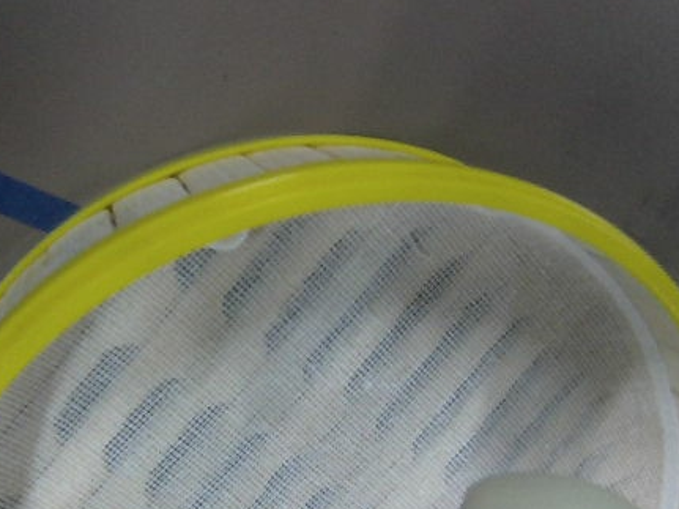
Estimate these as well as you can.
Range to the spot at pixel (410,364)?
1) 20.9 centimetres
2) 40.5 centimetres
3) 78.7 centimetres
1
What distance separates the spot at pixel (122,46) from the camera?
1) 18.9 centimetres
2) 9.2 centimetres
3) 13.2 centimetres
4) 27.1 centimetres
1
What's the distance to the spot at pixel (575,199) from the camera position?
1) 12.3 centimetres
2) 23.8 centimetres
2
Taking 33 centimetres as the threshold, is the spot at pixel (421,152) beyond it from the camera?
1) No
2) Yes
1
